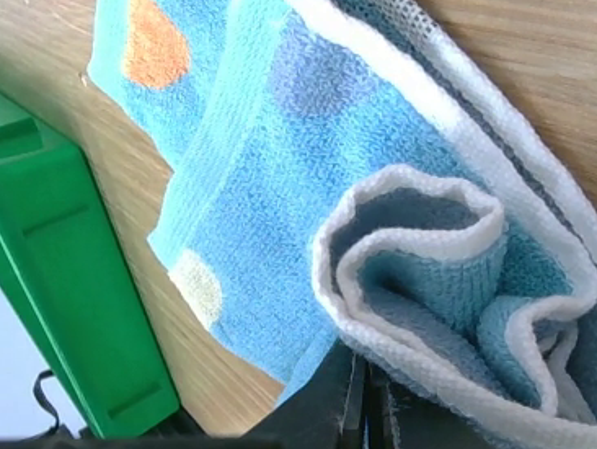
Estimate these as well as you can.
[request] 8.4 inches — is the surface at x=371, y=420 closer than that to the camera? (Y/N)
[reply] Y
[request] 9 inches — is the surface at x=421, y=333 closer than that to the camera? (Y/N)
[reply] Y
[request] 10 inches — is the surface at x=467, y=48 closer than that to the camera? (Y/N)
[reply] Y
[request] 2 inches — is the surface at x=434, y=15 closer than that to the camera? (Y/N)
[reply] N
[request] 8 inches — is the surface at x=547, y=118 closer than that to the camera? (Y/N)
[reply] Y
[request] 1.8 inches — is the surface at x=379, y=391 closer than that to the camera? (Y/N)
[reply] N
